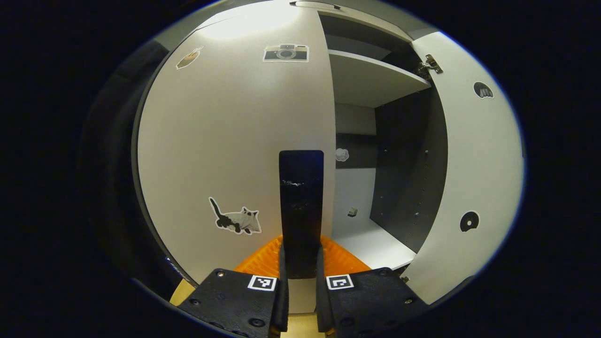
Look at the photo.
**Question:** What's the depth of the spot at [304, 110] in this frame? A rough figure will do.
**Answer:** Approximately 126 mm.

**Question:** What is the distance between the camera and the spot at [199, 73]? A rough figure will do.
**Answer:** Approximately 107 mm.

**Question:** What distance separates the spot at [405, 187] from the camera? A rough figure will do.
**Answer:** Approximately 314 mm.

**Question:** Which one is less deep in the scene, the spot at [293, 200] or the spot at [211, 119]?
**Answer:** The spot at [293, 200].

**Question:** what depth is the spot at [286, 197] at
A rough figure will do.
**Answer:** Approximately 99 mm.

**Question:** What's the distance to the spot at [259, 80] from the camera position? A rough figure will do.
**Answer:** Approximately 118 mm.

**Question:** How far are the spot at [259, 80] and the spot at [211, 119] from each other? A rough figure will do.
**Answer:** Approximately 63 mm.

